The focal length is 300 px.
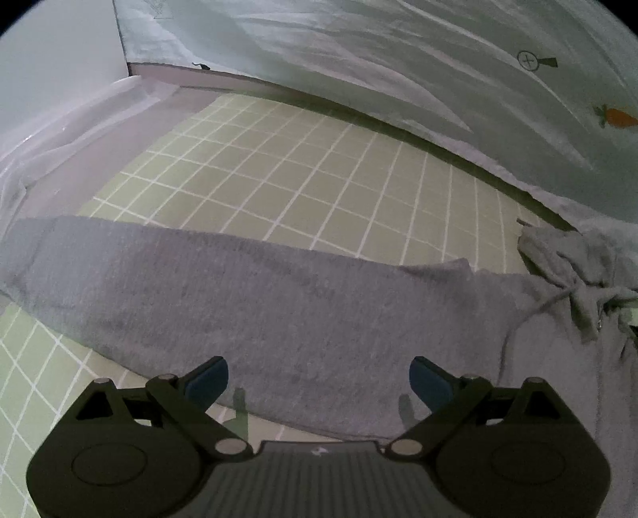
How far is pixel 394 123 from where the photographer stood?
0.343 m

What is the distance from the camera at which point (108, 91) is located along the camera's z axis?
322 millimetres

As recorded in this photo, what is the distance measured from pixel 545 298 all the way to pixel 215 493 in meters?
0.323

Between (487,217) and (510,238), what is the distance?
1.50 inches

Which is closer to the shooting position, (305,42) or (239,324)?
(239,324)

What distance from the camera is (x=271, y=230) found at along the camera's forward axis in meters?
0.249

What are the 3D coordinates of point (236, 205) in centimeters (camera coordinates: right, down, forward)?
(-7.6, -7.6, 26.0)

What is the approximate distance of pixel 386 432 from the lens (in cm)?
17.7

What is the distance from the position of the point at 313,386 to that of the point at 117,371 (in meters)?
0.140

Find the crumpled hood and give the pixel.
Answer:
[577, 255]

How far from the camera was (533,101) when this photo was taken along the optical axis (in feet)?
0.752

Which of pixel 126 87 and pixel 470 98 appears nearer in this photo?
pixel 470 98

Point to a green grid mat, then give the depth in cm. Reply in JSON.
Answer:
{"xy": [319, 179], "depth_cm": 29.2}

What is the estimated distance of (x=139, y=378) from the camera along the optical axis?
0.172 meters

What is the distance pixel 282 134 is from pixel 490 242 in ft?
0.896

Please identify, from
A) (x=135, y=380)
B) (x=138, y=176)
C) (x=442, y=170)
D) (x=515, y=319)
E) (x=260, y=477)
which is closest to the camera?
(x=260, y=477)

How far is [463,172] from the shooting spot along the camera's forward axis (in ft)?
1.141

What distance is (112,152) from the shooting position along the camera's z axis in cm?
29.2

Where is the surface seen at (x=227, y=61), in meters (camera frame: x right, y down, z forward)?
(-0.137, -0.337, 0.336)
